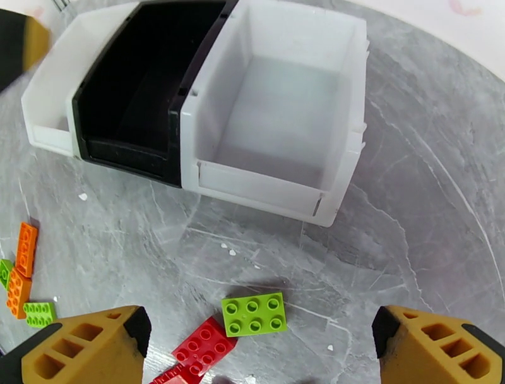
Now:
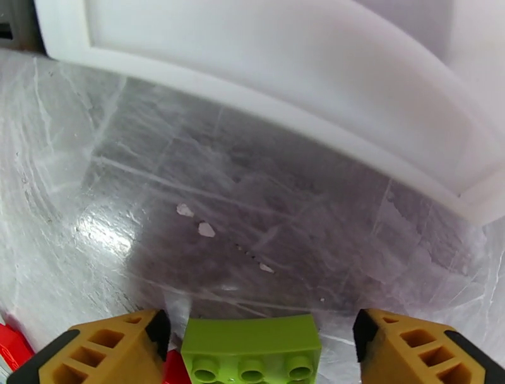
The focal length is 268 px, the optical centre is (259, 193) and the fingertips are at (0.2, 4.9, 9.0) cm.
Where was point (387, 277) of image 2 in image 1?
[315, 269]
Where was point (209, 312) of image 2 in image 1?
[234, 292]
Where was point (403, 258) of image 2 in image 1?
[320, 259]
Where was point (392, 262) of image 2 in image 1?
[315, 262]
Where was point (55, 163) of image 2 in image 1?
[166, 230]
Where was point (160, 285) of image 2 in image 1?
[212, 280]
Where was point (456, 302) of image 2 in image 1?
[377, 288]
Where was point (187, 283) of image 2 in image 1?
[225, 277]
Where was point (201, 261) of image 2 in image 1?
[231, 266]
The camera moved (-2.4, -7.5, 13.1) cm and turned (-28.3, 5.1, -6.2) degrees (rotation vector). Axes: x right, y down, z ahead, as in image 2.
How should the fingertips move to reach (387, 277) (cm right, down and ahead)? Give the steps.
In image 1: (315, 269)
Lens distortion: small
Without the rotation = (315, 269) rotated by (28.3, -5.1, 6.2) degrees = (288, 138)
Disparity in y = 138 - 277 = -139 px
Pixels from centre = 138 - 193 = -55 px
Depth = (focal length * move down - pixels from centre * move ahead) / disparity = (268 * (-7.5) - (-55) * 13.1) / (-139) = (-2010 - (-720.5)) / (-139) = -1289.5 / (-139) = 9.3 cm
Right of the camera: about 5.1 cm
Down from the camera: about 3.4 cm
Offset = (right, down, depth) - fingertips = (5.1, 3.4, 9.3) - (0.2, 4.9, 9.0) = (4.9, -1.5, 0.3) cm
Would closing now pinch that exact spot? maybe
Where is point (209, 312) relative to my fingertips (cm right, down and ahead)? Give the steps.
In image 1: (234, 292)
Lens distortion: small
Without the rotation = (234, 292) rotated by (28.3, -5.1, 6.2) degrees = (208, 151)
Disparity in y = 151 - 312 = -161 px
Pixels from centre = 151 - 193 = -42 px
Depth = (focal length * move down - pixels from centre * move ahead) / disparity = (268 * (-7.5) - (-42) * 13.1) / (-161) = (-2010 - (-550.2)) / (-161) = -1459.8 / (-161) = 9.1 cm
Right of the camera: about -1.8 cm
Down from the camera: about 4.5 cm
Offset = (right, down, depth) - fingertips = (-1.8, 4.5, 9.1) - (0.2, 4.9, 9.0) = (-2.0, -0.4, 0.1) cm
Would closing now pinch that exact spot? maybe
